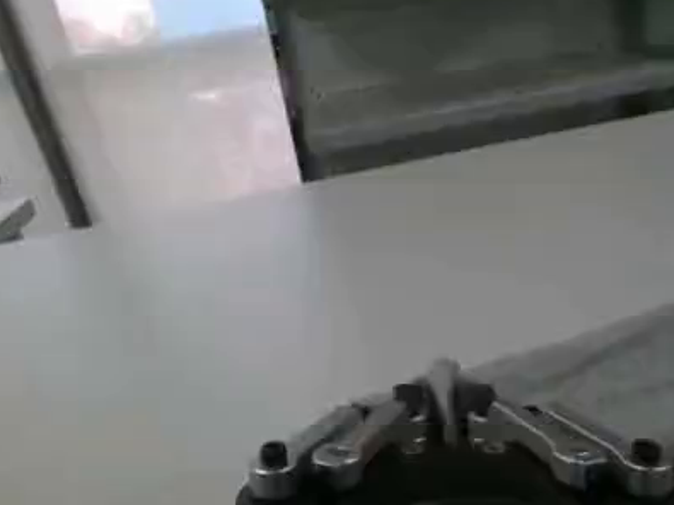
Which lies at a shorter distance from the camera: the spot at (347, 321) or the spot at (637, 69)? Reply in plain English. Of the spot at (637, 69) and the spot at (347, 321), the one nearer the lens is the spot at (347, 321).
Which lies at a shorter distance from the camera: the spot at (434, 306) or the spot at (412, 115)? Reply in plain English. Of the spot at (412, 115) and the spot at (434, 306), the one nearer the lens is the spot at (434, 306).
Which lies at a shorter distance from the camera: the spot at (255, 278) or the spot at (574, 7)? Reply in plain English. Of the spot at (574, 7) and the spot at (255, 278), the one nearer the lens is the spot at (255, 278).
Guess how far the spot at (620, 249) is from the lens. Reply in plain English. In camera coordinates, the spot at (620, 249) has a depth of 35.1 centimeters.
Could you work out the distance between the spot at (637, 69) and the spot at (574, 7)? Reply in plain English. The straight-line distance between the spot at (637, 69) and the spot at (574, 7) is 34.7 centimeters.
